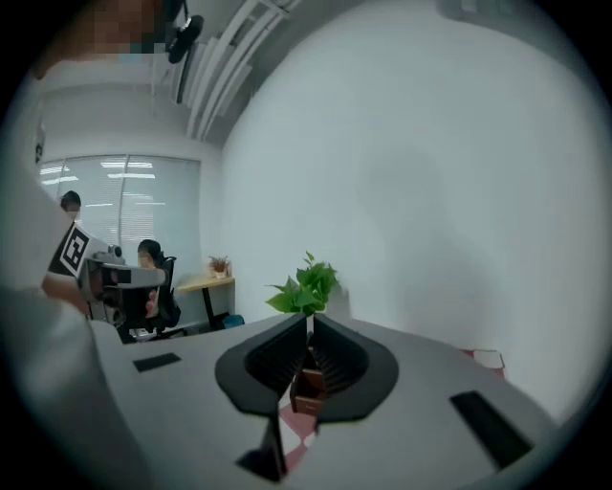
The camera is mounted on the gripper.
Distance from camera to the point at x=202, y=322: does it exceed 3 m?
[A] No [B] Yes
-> A
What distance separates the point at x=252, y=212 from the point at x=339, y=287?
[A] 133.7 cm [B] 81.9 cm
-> B
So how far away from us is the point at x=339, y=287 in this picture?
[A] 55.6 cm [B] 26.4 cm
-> A
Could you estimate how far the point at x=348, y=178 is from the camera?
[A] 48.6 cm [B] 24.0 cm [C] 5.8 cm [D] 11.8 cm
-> A
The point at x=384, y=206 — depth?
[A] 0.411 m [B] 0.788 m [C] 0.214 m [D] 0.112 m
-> A
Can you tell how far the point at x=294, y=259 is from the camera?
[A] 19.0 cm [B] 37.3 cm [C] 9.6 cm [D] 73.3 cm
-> D
